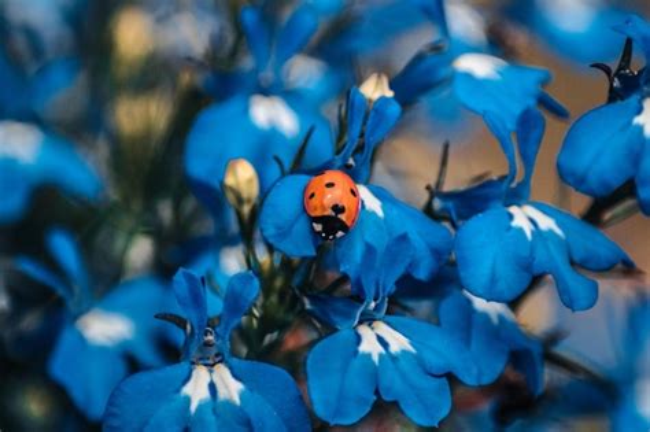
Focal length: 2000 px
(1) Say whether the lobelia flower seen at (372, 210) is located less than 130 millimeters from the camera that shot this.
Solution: Nope.
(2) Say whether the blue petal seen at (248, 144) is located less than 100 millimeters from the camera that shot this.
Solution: Nope.
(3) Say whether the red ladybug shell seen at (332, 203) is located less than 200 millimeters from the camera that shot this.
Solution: Yep.
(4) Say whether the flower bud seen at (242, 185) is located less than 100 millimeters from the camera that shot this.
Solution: Nope.
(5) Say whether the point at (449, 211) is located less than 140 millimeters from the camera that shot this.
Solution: Nope.
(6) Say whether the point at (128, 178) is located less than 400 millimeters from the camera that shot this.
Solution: Yep.
